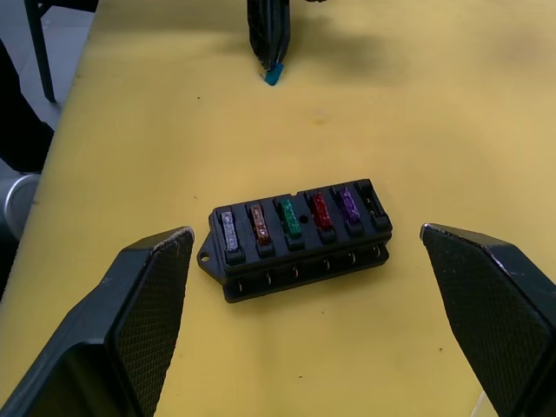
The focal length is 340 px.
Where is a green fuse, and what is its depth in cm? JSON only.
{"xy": [292, 228], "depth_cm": 16.7}
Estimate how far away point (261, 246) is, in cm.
16.3
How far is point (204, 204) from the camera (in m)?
0.208
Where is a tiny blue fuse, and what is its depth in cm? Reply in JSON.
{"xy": [230, 236], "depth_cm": 16.3}
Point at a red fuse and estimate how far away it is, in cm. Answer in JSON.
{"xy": [319, 210], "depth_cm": 17.3}
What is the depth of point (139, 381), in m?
0.064
